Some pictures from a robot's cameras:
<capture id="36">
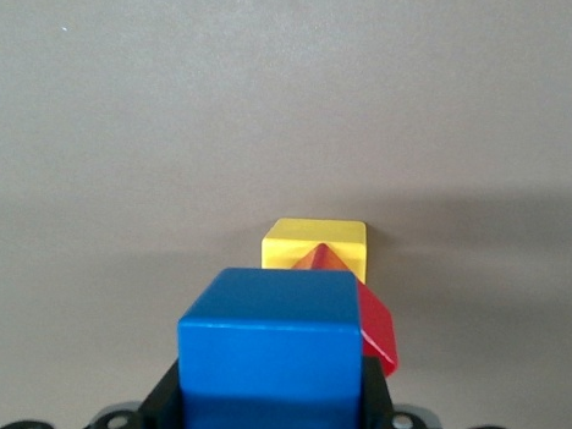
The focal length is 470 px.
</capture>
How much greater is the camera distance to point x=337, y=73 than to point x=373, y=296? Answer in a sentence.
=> Point x=337, y=73 sits 37 millimetres further back.
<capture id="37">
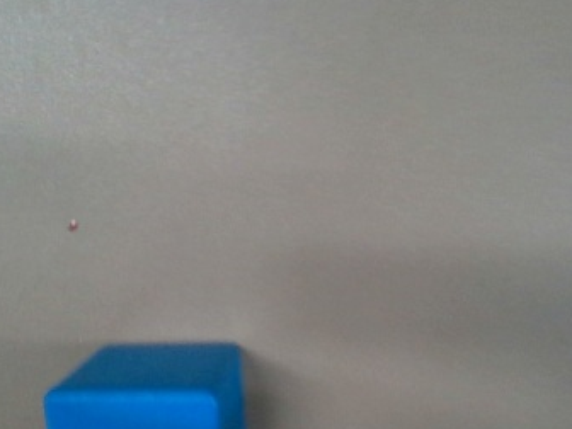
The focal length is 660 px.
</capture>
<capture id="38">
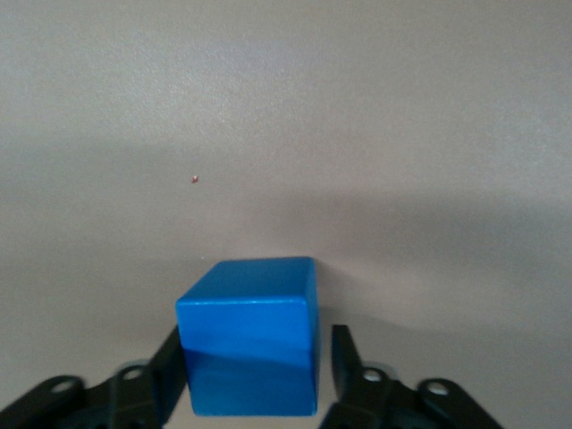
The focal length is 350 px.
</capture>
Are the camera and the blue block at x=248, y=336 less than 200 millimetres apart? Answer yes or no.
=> Yes
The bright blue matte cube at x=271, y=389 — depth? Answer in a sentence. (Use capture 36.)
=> I'd say 134 millimetres.
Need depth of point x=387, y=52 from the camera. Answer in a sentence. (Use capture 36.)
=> That's 242 millimetres.
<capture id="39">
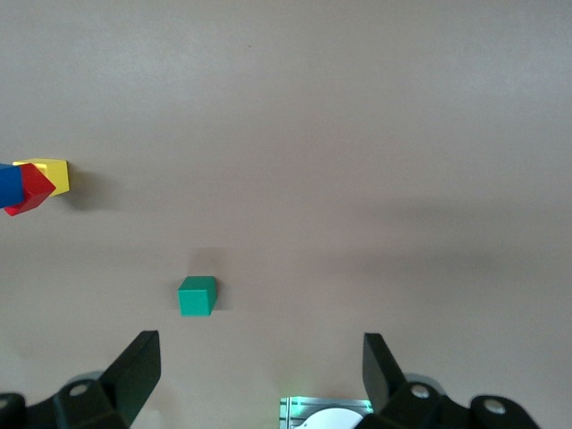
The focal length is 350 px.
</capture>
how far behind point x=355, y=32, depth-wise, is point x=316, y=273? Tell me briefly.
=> 105 millimetres more distance.
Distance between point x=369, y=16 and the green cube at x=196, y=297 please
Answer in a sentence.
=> I'd say 489 millimetres.
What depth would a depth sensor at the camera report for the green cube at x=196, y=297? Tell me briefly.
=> 550 millimetres.
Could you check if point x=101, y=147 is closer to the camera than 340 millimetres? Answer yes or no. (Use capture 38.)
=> Yes
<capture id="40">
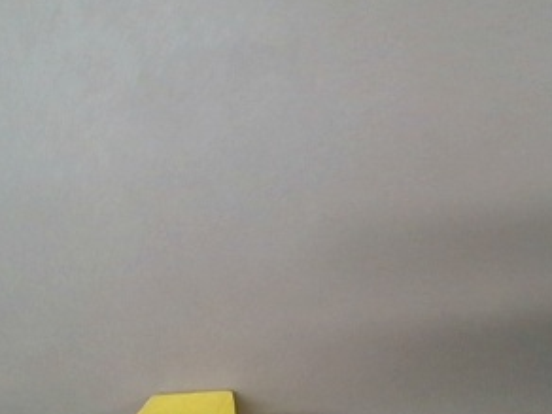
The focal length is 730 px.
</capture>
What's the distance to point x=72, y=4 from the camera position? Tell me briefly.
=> 411 millimetres, roughly.
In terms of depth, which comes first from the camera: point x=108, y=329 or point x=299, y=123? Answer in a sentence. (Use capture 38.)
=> Point x=299, y=123 is closest.
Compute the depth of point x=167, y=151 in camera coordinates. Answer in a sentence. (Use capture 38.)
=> It's about 169 millimetres away.
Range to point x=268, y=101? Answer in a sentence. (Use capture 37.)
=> It's roughly 214 millimetres from the lens.
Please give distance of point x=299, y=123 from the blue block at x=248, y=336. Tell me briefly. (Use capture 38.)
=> Estimated: 95 millimetres.
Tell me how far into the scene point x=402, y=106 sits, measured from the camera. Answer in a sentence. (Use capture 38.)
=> Its depth is about 153 millimetres.
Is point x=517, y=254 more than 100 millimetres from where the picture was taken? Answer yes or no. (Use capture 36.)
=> Yes
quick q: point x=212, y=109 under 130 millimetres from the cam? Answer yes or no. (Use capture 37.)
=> No
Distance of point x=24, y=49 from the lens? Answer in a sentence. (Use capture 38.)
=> It's 168 millimetres away.
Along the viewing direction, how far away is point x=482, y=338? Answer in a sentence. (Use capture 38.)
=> That's 168 millimetres.
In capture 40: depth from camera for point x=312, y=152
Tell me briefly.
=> Depth: 403 millimetres.
